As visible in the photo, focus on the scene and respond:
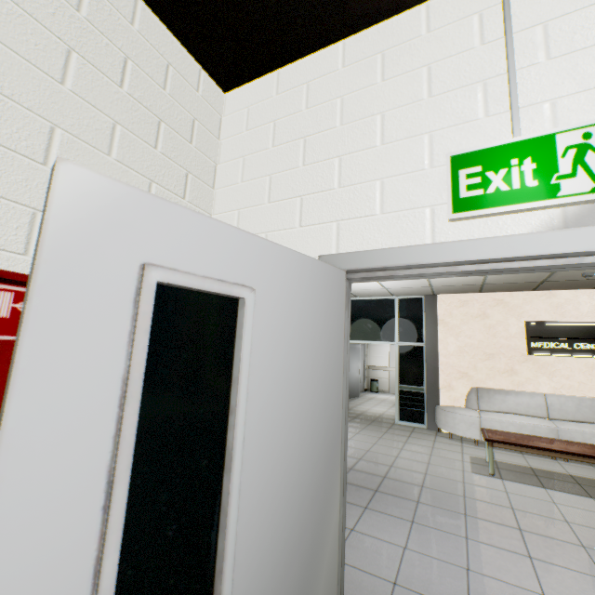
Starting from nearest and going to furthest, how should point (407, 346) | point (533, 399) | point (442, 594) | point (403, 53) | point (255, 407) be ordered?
point (255, 407)
point (403, 53)
point (442, 594)
point (533, 399)
point (407, 346)

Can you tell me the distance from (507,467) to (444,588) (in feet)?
11.7

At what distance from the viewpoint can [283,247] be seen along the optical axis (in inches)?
39.2

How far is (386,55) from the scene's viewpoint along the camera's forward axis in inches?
56.0

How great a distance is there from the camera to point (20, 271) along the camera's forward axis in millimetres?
996

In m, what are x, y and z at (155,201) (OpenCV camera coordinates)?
(-0.33, -0.22, 0.70)

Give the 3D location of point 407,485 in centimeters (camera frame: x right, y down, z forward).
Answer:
(149, 255, 402)

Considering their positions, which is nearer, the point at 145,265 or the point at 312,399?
the point at 145,265

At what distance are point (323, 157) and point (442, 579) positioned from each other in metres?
3.24

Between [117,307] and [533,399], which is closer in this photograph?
[117,307]

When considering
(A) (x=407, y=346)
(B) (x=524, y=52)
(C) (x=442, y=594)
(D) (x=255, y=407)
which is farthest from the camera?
(A) (x=407, y=346)

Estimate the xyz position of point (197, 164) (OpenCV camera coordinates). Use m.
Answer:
(-0.57, -0.77, 1.71)

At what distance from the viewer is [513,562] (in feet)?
8.55

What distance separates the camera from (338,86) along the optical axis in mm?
1520

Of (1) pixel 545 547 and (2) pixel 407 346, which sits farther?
(2) pixel 407 346

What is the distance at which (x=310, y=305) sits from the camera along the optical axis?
107 centimetres

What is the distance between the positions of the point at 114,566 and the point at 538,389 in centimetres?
809

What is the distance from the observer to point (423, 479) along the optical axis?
426 centimetres

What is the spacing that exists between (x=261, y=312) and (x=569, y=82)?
1.35 m

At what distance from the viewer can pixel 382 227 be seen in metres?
1.28

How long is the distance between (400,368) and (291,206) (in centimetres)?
718

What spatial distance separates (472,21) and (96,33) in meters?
1.58

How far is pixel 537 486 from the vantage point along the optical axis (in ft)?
13.8
